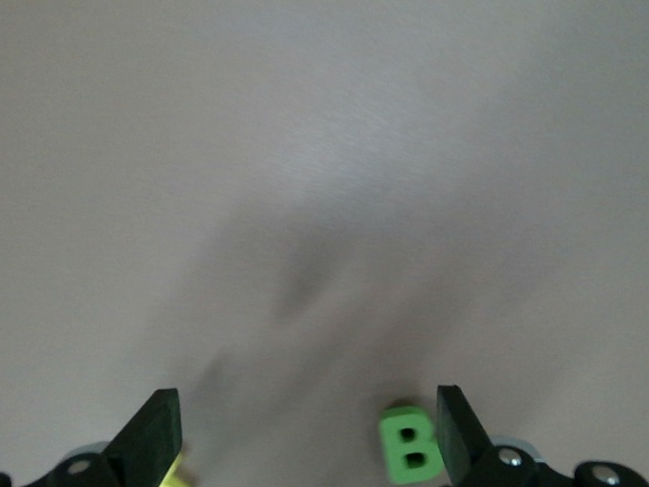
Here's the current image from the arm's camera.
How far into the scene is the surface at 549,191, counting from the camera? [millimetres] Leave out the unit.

186

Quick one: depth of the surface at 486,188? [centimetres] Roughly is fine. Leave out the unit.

19

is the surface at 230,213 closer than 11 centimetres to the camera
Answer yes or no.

No

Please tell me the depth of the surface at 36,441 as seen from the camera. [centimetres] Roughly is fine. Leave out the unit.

21

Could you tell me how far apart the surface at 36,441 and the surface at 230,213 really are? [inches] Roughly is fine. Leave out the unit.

6

